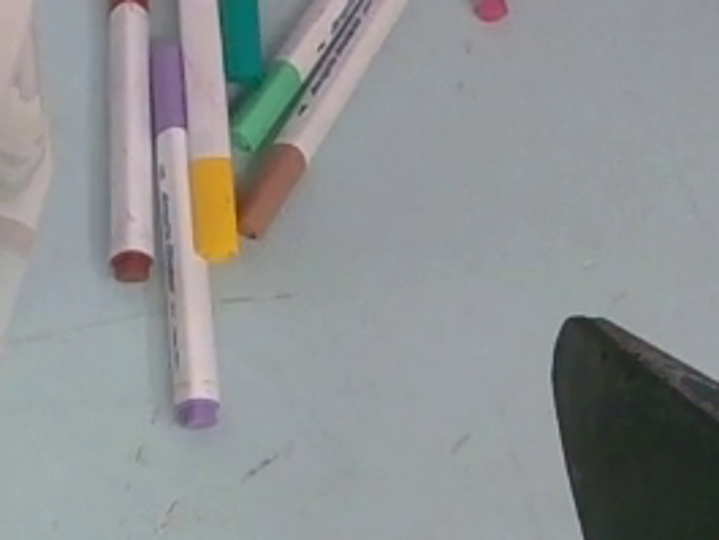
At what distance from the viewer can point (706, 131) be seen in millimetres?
402

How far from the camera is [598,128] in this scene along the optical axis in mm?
395

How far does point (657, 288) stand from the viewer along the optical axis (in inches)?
14.95

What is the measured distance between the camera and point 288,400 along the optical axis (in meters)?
0.347

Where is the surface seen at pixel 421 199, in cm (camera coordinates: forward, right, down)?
(37.6, 1.9, -2.3)

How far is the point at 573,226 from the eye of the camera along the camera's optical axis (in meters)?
0.382

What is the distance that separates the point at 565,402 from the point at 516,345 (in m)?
0.214

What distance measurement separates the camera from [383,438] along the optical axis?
0.349 m

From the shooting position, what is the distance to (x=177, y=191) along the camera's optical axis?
35.0 centimetres

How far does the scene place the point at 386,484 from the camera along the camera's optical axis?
0.345 metres

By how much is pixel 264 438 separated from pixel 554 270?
0.350 feet

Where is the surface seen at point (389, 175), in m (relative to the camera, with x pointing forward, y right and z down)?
(0.377, 0.008, -0.031)

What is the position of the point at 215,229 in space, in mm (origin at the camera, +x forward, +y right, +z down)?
(345, -44, -12)

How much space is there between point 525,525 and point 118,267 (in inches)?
5.54

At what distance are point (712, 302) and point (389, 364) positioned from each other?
106 mm

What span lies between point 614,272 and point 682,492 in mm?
271

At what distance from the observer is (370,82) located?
38.7 centimetres

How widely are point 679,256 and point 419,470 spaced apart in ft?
0.366
